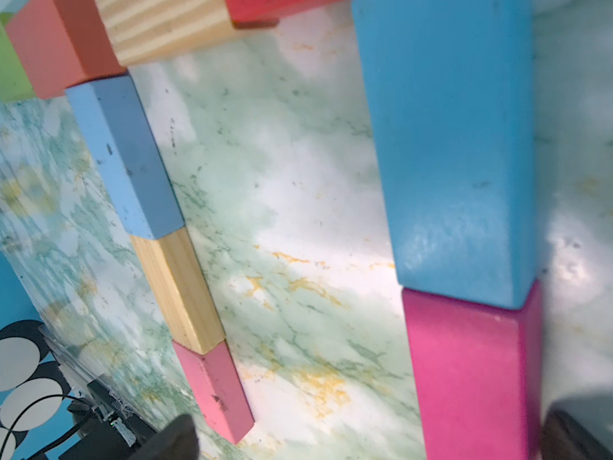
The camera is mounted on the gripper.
> Figure out whether the magenta block at [210, 369] or the orange block at [57, 34] is nearer the camera.
orange block
> Estimate the physical length of the yellow block at [169, 258] from the picture. Measure in cm. Digits only.
5.4
